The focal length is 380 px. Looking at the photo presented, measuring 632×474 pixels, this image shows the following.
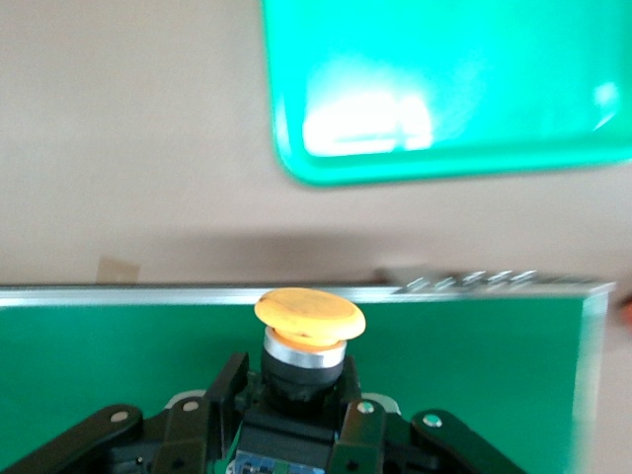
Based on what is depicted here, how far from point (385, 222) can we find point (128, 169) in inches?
7.19

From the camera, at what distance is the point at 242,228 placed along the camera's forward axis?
0.27m

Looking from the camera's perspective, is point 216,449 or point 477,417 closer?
point 216,449

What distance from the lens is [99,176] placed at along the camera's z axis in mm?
264

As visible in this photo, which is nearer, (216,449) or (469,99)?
(216,449)

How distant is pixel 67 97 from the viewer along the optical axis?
0.842 feet

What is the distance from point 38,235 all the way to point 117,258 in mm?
58

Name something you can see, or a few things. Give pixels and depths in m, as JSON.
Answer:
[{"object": "orange button", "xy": [309, 341], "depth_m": 0.126}]

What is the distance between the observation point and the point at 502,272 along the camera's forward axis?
27.5 centimetres

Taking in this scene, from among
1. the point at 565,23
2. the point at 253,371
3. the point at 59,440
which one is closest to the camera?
the point at 59,440

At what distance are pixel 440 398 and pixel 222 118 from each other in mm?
222

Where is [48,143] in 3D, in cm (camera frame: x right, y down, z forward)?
(-18.6, -6.6, 26.1)

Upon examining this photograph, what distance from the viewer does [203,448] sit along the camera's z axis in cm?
9.2

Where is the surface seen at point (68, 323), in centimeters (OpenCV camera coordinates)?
(-13.4, 4.6, 20.4)

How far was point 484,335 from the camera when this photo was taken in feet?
0.69

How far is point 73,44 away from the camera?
25.2cm

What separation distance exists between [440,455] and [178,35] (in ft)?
0.90

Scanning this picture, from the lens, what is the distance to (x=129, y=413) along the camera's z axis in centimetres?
11.0
